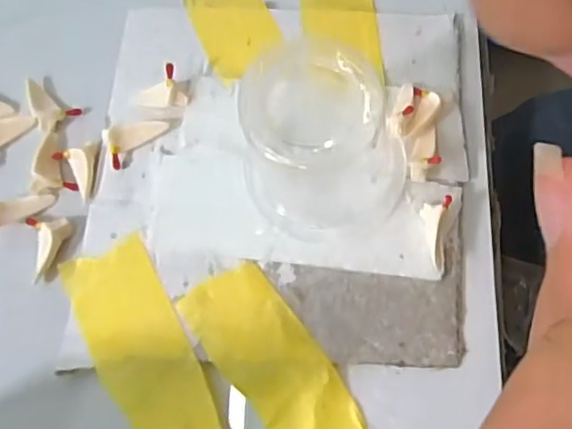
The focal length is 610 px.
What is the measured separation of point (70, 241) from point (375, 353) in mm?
79

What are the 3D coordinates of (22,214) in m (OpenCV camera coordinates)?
(-0.062, 0.000, 0.162)

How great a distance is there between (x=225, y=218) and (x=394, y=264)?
0.136ft

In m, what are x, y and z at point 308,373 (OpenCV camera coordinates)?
(0.006, 0.036, 0.139)

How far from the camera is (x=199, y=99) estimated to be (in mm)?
160

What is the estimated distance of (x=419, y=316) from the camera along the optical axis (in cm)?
13.8

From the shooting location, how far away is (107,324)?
0.150 metres

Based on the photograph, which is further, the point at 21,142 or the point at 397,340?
the point at 21,142

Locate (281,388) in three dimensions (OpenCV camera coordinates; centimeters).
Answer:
(0.0, 3.9, 13.9)

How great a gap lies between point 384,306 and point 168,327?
0.161ft

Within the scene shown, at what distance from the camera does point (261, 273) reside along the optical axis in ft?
0.478

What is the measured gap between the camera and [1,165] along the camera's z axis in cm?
17.0

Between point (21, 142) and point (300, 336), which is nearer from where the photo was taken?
point (300, 336)

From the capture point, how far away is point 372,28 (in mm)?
160

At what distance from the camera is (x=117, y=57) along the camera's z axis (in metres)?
0.172

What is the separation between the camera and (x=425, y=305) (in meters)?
0.138

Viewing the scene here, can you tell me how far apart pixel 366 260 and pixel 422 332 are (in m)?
0.021

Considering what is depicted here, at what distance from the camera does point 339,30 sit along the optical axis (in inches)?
6.36

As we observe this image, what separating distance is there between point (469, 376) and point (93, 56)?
128mm
